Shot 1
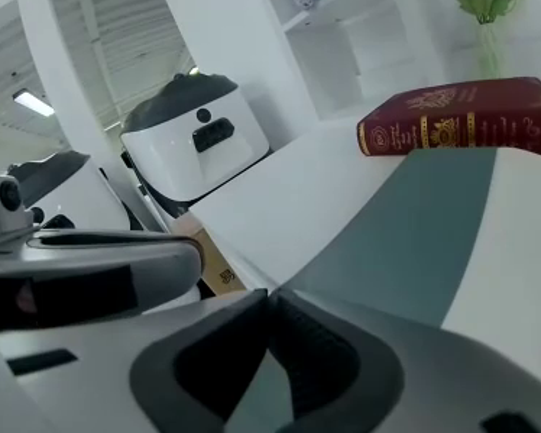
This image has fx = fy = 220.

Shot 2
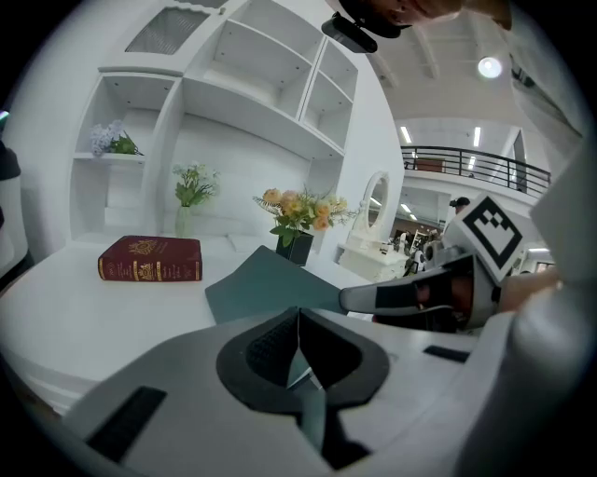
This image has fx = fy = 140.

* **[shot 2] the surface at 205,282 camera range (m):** 0.27
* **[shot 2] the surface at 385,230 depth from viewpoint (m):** 1.89
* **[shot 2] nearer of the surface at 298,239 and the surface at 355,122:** surface at 298,239
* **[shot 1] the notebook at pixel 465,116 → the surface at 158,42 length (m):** 4.19
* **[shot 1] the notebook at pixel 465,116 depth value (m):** 0.15
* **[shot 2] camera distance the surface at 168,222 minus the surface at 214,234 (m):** -0.14
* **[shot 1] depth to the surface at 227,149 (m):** 0.79
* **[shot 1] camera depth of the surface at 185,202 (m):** 0.76
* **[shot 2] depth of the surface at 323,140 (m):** 0.52
